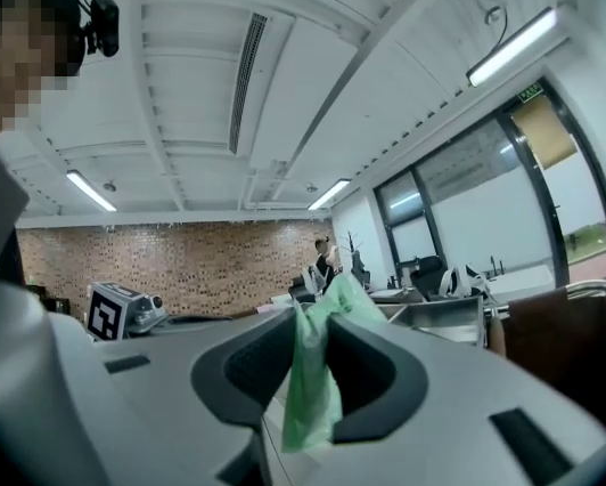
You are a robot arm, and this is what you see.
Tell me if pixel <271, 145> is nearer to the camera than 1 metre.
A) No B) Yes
A)

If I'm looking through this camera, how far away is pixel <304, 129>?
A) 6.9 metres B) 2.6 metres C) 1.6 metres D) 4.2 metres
C)

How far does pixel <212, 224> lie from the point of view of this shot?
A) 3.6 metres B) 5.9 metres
A)

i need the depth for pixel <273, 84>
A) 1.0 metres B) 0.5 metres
A)

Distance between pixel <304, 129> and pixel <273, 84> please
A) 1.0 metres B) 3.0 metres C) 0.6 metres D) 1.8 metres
C)

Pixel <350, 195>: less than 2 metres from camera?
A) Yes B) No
B)

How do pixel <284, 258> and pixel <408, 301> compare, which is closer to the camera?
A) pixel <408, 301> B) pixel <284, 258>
A)

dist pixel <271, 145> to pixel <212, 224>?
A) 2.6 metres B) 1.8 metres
A)

